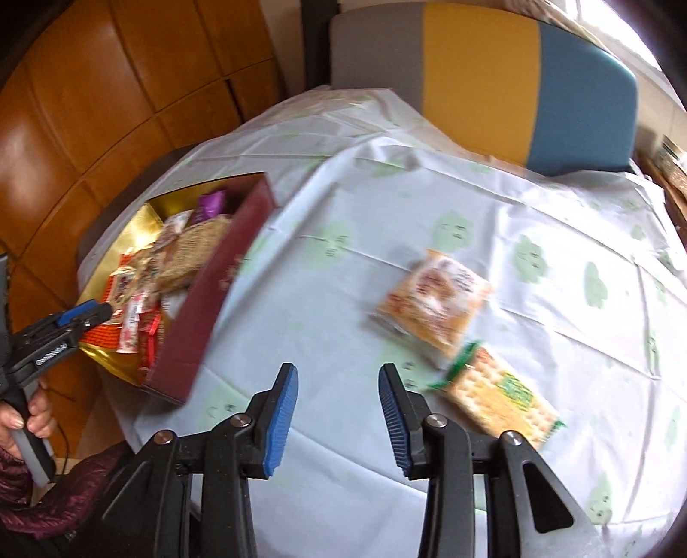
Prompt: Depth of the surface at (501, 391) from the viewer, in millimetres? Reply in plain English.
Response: The surface at (501, 391) lies at roughly 153 millimetres from the camera.

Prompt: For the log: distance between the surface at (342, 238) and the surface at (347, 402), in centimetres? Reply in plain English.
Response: Between the surface at (342, 238) and the surface at (347, 402), the distance is 16.4 centimetres.

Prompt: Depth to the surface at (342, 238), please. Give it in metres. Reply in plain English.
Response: The range from the camera to the surface at (342, 238) is 0.269 metres.

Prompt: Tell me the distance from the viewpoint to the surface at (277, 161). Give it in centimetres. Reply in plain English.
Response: The camera is separated from the surface at (277, 161) by 40.6 centimetres.

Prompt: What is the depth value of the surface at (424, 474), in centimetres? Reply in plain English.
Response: The surface at (424, 474) sits 6.1 centimetres from the camera.

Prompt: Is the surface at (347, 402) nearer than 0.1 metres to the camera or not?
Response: nope

